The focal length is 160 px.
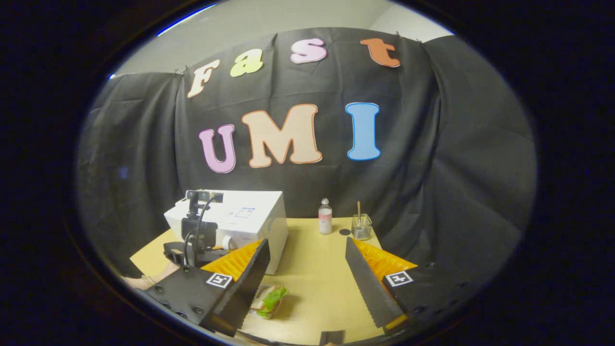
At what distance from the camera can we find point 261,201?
0.539 meters

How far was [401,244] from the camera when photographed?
0.782 metres

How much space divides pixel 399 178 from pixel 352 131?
36.0 centimetres

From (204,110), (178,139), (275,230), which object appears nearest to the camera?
(275,230)

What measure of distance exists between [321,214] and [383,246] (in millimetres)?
582

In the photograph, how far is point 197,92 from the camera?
685 mm

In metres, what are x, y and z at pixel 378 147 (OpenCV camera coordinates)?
(0.331, -0.158, 0.650)

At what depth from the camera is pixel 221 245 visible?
371 mm

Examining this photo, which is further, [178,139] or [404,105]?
[178,139]

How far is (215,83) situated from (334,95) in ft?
2.423

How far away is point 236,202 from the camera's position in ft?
1.744

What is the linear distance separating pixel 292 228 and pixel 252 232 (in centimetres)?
42.3

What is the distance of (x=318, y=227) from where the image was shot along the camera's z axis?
691mm

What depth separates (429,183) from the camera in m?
0.647

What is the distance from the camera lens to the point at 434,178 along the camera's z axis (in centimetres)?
60.6

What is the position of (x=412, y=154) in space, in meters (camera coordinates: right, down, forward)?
(0.533, -0.134, 0.638)

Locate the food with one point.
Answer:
[270,300]

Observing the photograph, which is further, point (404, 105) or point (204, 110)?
point (204, 110)
